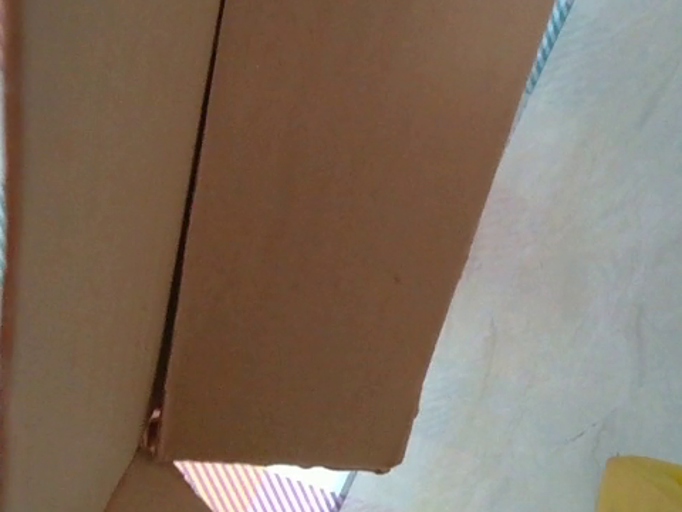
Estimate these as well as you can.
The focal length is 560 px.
Input: Report the depth value at pixel <588, 148>. Use centimetres. Spell it out.
Output: thirty-seven centimetres
Input: Report the depth value at pixel <402, 472>. Use centimetres. Spell it out.
Output: forty-four centimetres
Input: Report the depth value at pixel <428, 443>. Use centimetres. Spell it out.
Output: forty-two centimetres
Input: Report the depth value at pixel <591, 369>. Use centimetres. Spell it out.
Output: twenty-eight centimetres
